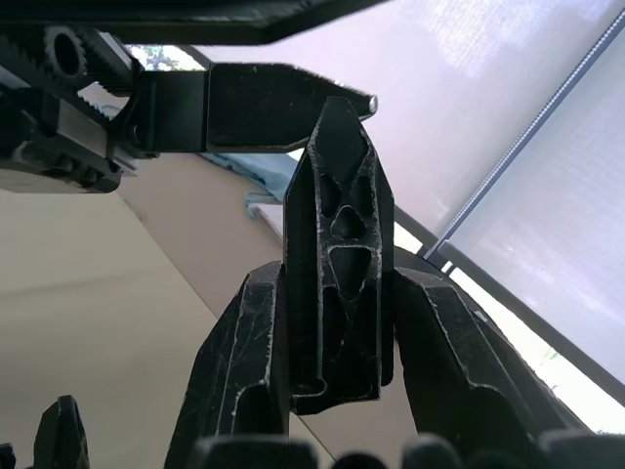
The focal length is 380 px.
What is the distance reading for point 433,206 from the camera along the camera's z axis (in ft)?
2.663

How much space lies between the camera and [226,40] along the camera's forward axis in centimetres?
7.0

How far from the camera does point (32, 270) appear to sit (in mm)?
307

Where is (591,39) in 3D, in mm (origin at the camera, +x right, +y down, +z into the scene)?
(494, -341, 677)

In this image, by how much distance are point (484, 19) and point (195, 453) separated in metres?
0.916

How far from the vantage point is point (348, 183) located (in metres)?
0.093

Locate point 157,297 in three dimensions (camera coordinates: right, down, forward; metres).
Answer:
(-0.143, 0.060, 0.351)

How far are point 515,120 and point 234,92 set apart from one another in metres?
0.769

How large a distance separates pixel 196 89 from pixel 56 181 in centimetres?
4.9

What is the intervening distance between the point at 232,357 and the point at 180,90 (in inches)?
3.61

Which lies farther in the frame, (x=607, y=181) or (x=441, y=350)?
(x=607, y=181)

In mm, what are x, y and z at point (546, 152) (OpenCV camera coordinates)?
(435, -147, 712)

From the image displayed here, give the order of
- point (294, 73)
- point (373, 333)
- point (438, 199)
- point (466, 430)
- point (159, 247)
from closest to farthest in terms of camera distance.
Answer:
point (466, 430), point (373, 333), point (294, 73), point (159, 247), point (438, 199)

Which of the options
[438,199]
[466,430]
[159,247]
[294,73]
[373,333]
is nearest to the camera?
[466,430]

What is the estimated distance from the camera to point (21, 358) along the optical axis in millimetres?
251

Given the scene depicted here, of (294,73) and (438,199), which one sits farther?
(438,199)

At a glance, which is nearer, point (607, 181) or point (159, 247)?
point (159, 247)

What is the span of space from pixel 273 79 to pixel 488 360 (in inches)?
3.85

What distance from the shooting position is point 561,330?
27.30 inches

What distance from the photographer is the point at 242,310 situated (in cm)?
7.2

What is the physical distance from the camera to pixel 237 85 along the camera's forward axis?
12.0 cm

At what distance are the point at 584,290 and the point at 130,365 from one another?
733 millimetres

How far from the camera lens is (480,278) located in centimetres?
75.3
